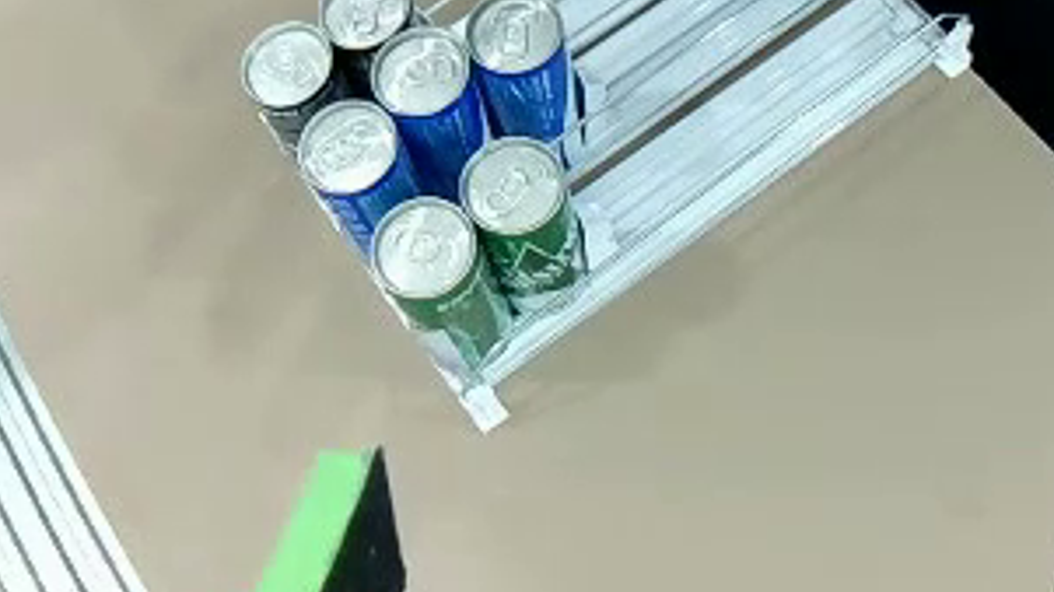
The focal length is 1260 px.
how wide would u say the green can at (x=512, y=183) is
approx. 46 mm
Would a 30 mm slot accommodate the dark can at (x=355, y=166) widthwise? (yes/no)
no
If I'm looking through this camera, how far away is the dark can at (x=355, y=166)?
approx. 612 mm
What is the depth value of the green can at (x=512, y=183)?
approx. 608 mm
